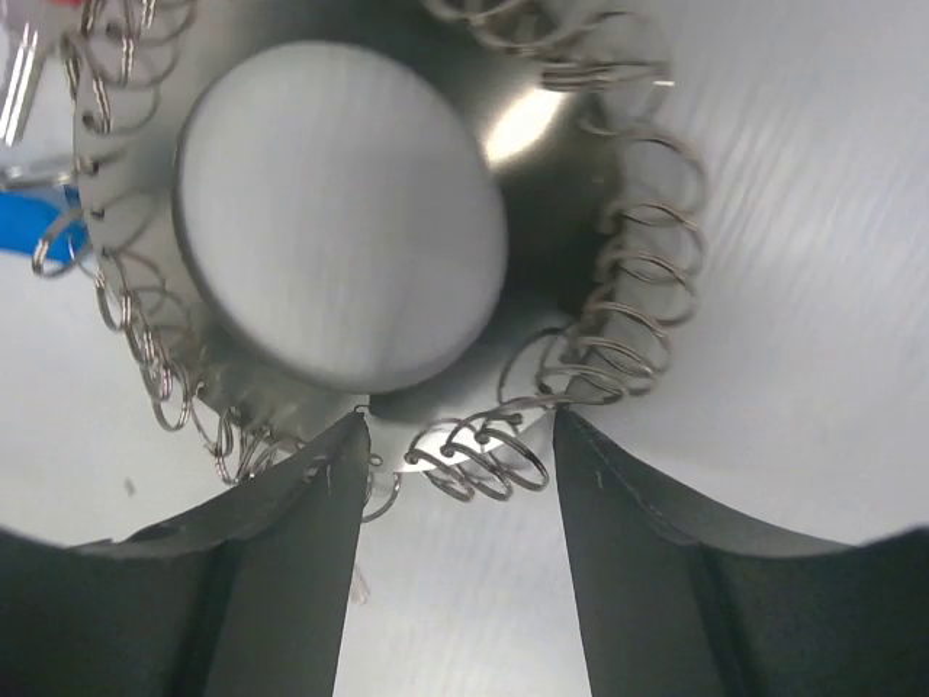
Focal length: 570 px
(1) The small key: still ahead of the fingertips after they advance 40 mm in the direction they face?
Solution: yep
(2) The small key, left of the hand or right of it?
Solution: left
